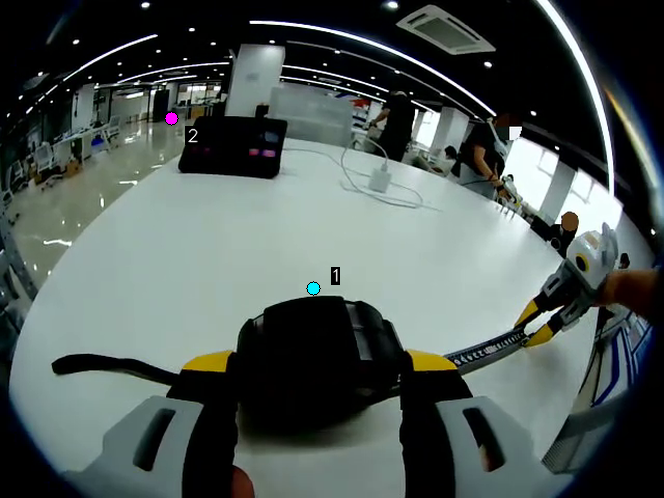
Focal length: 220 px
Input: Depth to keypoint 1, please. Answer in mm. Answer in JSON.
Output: {"result_mm": 218}
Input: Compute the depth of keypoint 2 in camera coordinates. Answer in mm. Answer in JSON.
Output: {"result_mm": 3810}
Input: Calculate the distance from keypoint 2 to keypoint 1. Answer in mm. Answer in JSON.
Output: {"result_mm": 6392}
